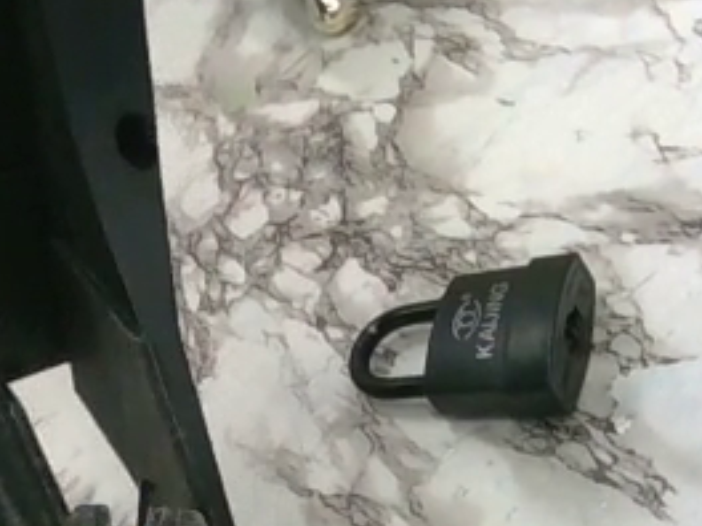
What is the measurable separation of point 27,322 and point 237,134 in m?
0.362

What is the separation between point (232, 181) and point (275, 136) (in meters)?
0.032

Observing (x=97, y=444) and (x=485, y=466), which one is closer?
(x=485, y=466)

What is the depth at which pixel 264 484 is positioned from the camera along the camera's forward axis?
0.403 metres

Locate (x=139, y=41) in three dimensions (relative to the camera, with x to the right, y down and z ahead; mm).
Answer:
(-37, -38, 185)

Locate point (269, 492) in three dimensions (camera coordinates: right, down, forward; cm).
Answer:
(-3.1, 8.9, 39.8)

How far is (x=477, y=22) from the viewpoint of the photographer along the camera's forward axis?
531mm

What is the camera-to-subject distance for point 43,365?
0.734ft

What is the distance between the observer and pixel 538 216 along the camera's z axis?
1.411 feet

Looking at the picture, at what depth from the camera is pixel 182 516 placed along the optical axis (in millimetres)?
130

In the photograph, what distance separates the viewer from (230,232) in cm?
51.5

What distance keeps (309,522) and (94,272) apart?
0.217 meters

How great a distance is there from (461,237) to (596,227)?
5.5cm

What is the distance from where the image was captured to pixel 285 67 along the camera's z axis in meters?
0.586

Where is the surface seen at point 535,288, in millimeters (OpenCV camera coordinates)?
(61, 9, 369)

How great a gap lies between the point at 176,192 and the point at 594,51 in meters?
0.216

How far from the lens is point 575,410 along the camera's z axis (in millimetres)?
364

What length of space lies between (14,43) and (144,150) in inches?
1.19

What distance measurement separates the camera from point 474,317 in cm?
37.4
